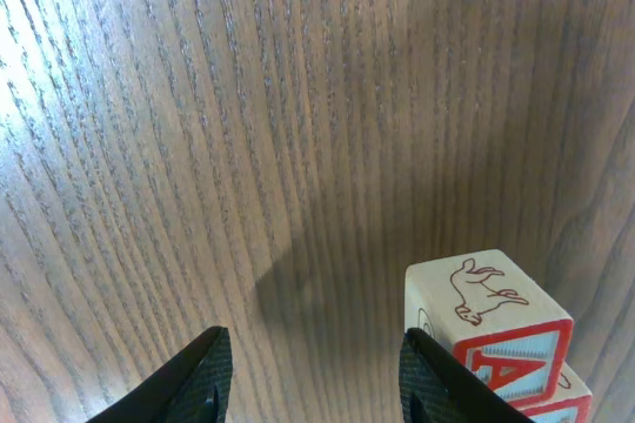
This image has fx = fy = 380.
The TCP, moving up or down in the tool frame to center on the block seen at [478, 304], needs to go 1.1 cm up.
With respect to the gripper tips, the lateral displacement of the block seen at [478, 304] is 4.1 cm right.
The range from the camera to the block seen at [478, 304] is 9.2 cm.
